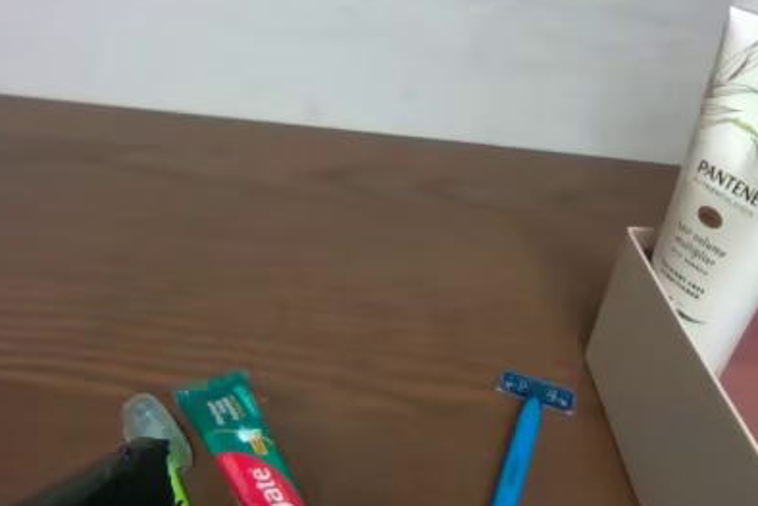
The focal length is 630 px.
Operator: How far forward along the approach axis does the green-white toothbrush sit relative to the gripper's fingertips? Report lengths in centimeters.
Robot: 13.0
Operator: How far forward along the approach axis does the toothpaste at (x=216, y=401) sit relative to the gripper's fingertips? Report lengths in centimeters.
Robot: 15.6
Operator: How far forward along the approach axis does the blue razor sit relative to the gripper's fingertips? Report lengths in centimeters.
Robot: 19.3
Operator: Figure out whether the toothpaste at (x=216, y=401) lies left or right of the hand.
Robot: left
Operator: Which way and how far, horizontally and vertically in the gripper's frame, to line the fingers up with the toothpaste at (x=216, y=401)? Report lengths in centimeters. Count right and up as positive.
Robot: -11.2, -12.0
